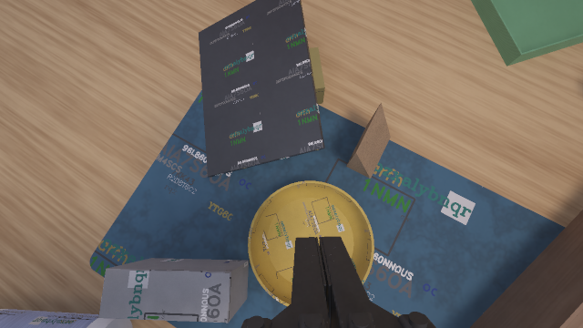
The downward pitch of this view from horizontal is 78 degrees.
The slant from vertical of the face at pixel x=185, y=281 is 90 degrees.
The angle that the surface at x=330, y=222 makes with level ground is 0 degrees.
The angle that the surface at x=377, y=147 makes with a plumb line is 25 degrees.
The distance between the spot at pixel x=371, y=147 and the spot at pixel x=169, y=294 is 20.3 centimetres.
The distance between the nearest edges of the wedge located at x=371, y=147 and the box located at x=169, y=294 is 13.5 centimetres.
